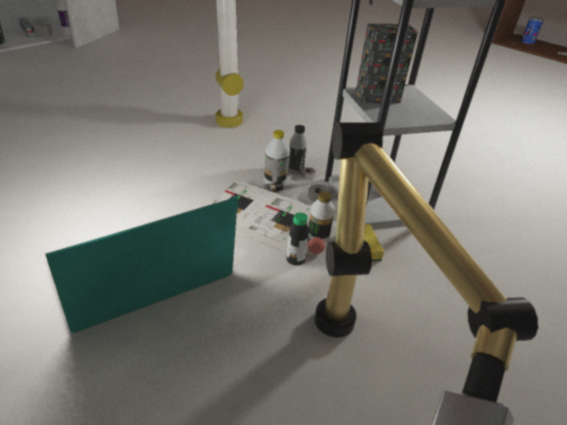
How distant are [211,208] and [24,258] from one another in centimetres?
49.9

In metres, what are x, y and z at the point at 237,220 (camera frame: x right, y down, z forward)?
(-0.114, 0.021, 1.151)

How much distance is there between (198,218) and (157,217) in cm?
35.7

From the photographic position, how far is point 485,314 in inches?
26.46

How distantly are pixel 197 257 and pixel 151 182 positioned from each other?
0.45 meters

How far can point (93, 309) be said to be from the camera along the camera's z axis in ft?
2.83

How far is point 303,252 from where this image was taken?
1.06m

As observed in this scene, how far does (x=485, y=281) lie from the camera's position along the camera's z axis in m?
0.69

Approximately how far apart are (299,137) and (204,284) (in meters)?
0.53

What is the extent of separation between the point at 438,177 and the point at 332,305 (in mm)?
466

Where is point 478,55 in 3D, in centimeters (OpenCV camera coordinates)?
(39.5, -32.0, 98.0)

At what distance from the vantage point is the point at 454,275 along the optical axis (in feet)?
2.29

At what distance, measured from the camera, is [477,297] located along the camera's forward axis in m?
0.69

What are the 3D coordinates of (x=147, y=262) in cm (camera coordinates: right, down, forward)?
(-25.7, 9.5, 86.3)

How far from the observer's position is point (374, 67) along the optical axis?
108.2 centimetres

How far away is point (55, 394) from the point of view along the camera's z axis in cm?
77.7

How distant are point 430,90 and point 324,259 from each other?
116.3cm

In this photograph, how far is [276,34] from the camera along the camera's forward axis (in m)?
2.44
